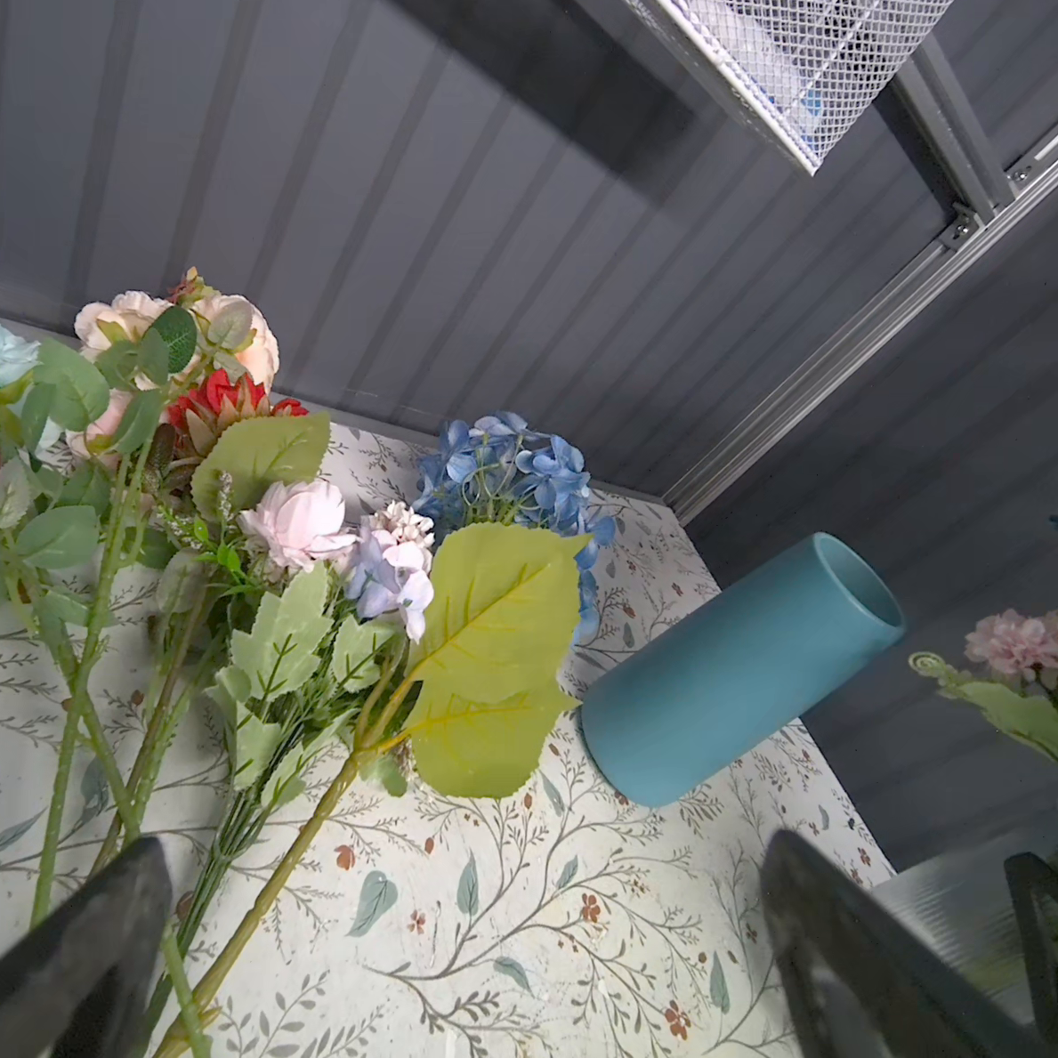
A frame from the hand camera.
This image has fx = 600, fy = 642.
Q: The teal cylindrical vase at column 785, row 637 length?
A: 8.7 in
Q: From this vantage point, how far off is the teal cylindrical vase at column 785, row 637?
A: 14.1 in
